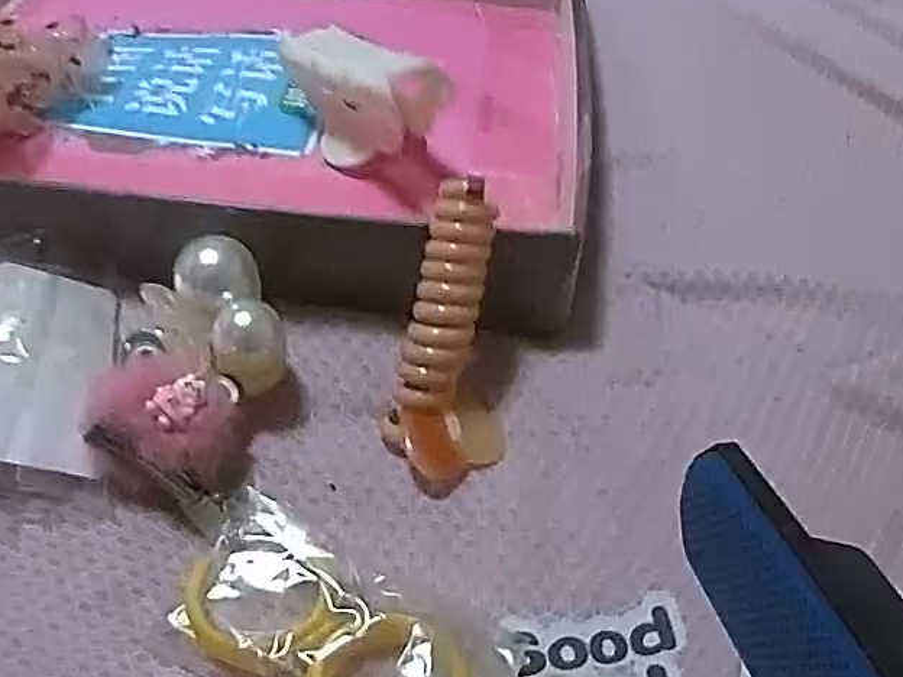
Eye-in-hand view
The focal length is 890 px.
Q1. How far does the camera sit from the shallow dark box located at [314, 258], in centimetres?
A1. 26.4 cm.

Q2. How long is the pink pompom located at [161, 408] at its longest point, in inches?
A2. Maybe 1.7 in.

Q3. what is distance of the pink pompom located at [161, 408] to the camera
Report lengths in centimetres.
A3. It's about 21.9 cm away.

